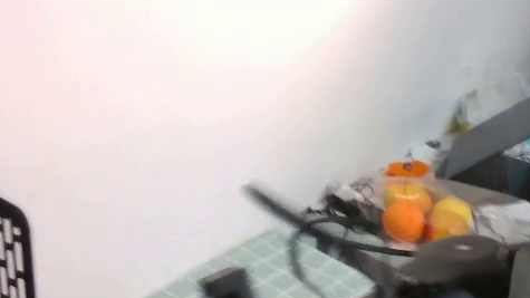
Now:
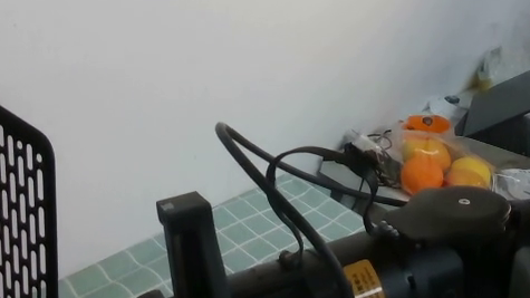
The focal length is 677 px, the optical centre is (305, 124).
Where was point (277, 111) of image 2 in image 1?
[255, 167]
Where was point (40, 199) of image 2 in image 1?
[20, 270]
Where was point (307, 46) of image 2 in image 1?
[280, 103]
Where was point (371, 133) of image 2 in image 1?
[353, 183]
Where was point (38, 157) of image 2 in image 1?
[16, 231]
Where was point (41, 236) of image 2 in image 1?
out of view
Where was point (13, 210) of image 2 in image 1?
out of view
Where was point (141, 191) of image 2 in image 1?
[124, 256]
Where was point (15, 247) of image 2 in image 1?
out of view
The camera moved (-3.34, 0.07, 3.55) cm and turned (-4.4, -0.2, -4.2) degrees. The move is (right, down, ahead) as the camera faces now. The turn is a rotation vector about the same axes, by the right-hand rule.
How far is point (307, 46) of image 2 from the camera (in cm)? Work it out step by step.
Same point in image 1: (280, 103)
Lens distortion: small
Corrected for the turn = (280, 103) rotated by (4.4, 0.2, 4.2) degrees = (286, 49)
Shift in x = 286 - 307 = -21 px
Pixels from centre = 286 - 305 = -19 px
Depth = (focal length × move right - pixels from centre × move ahead) / shift = (677 × (-3.34) - (-19) × 3.55) / (-21) = (-2261.18 - (-67.45)) / (-21) = -2193.73 / (-21) = 104.5 cm
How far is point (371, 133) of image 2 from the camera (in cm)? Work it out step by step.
Same point in image 1: (353, 183)
Lens distortion: small
Corrected for the turn = (353, 183) rotated by (4.4, 0.2, 4.2) degrees = (353, 134)
Shift in x = 353 - 371 = -18 px
Pixels from centre = 353 - 305 = 48 px
Depth = (focal length × move right - pixels from centre × move ahead) / shift = (677 × (-3.34) - 48 × 3.55) / (-18) = (-2261.18 - 170.4) / (-18) = -2431.58 / (-18) = 135.1 cm
